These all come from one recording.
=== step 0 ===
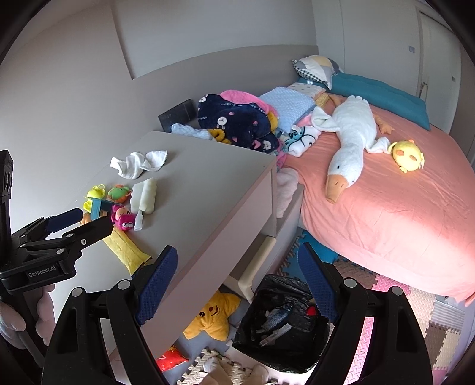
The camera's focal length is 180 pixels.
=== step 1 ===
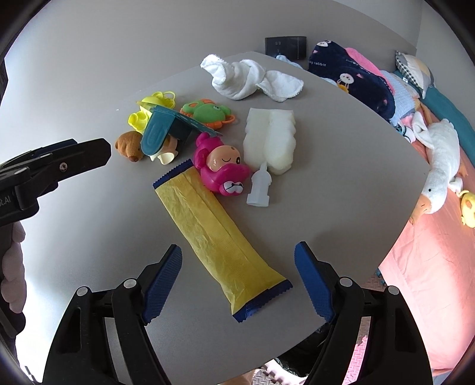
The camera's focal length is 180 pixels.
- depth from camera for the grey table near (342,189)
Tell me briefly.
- Approximately 15.6 cm.
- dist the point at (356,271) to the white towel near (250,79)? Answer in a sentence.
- The distance is about 25.1 cm.
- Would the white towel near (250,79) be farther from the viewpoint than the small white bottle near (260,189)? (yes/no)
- Yes
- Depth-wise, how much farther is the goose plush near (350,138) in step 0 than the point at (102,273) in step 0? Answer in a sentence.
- The gap is 43.6 cm.
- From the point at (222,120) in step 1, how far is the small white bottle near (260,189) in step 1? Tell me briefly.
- Straight line: 10.1 cm.
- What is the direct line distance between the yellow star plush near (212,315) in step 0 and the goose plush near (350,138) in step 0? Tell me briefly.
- roughly 102.2 cm
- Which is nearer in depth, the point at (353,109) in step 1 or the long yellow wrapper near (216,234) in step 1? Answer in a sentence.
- The closer one is the long yellow wrapper near (216,234) in step 1.
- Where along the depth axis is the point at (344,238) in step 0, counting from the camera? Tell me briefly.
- Roughly 72.7 cm from the viewpoint.
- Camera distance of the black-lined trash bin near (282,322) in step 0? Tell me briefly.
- About 67.7 cm.
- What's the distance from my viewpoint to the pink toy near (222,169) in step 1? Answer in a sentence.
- It's 13.5 cm away.
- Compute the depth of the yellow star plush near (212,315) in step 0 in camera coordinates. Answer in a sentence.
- I'd say 71.4 cm.
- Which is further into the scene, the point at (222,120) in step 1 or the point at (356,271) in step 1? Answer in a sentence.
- It would be the point at (222,120) in step 1.
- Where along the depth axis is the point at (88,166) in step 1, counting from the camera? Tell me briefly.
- Looks like 8.0 cm.
